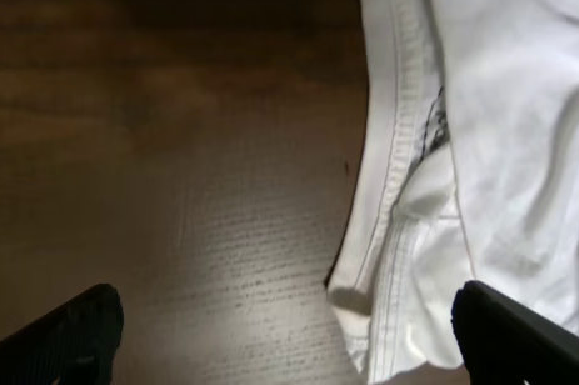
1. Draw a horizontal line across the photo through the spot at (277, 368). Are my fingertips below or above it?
Above.
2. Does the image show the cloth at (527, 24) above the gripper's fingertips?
Yes.
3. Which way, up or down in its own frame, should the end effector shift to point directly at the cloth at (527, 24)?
Up.
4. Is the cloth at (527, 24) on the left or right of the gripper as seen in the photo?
Right.
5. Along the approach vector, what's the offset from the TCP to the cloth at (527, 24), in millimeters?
About 102 mm.
